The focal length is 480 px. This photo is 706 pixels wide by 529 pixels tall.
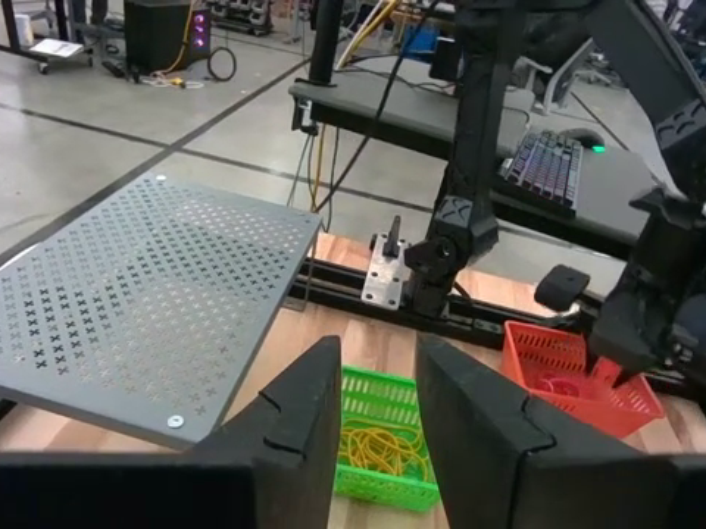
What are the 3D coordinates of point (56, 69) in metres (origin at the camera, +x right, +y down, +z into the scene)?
(-2.368, -1.555, 3.707)

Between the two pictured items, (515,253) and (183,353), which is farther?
(515,253)

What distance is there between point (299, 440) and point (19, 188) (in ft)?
9.088

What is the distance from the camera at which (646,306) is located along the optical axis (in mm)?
420

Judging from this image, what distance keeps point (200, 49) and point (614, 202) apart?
4.156 m

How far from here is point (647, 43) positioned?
376 millimetres

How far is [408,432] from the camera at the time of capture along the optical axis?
1.517ft

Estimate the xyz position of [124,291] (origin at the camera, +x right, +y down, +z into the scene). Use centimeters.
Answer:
(-18.3, 2.2, 37.3)

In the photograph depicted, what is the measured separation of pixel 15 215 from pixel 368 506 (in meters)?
2.329

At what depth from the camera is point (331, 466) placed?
0.282ft

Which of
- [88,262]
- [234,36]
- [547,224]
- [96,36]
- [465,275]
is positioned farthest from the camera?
[234,36]

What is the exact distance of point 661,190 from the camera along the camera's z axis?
411 mm

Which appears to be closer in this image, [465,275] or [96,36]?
[465,275]

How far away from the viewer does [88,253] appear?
1.329 feet

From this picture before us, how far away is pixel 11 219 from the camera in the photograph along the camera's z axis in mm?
2058

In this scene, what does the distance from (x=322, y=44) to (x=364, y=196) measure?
1.898 meters

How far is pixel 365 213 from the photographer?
2.654 meters
